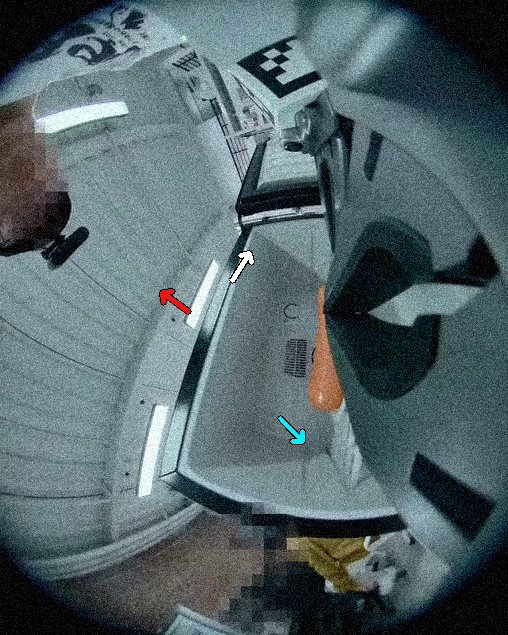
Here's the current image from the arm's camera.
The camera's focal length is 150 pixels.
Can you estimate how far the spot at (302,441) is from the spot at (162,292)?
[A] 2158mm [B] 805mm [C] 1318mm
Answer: A
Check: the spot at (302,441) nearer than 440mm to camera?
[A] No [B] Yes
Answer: B
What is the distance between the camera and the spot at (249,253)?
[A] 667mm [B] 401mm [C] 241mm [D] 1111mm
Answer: C
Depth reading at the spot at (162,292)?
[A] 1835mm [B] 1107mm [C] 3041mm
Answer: A
